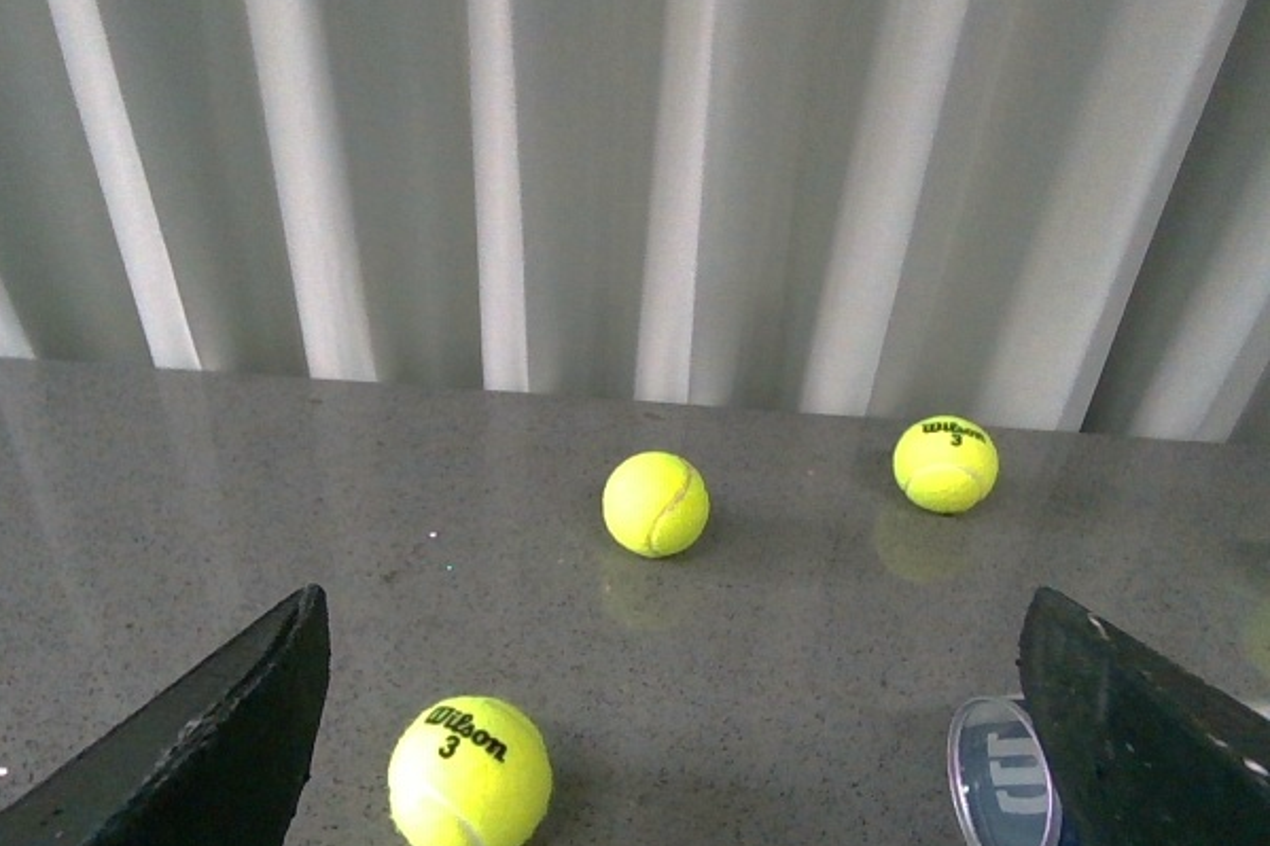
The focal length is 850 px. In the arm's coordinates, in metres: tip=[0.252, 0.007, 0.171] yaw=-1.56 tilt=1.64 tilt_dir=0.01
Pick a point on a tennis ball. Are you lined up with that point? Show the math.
Tennis ball: pixel (471, 781)
Going straight down, the gripper lands: below the picture
Gap right in the picture ≈ -0.050 m
Gap up in the picture ≈ 0.157 m
Picture right, in the arm's axes = (cos(yaw), sin(yaw)) = (cos(-1.56), sin(-1.56)) = (0.011, -1.000)
Picture up, in the arm's axes = (-sin(yaw), cos(yaw)) = (1.000, 0.011)
Move = gap right × picture right + gap up × picture up = -0.050 × (0.011, -1.000) + 0.157 × (1.000, 0.011) = (0.156, 0.052) m
New position = tip + move = (0.252, 0.007) + (0.156, 0.052) = (0.408, 0.059) m
Length of the move = √(0.156² + 0.052²) = 0.164 m
Lined up (within 0.02 m)? 0.164 ≥ 0.02, so no
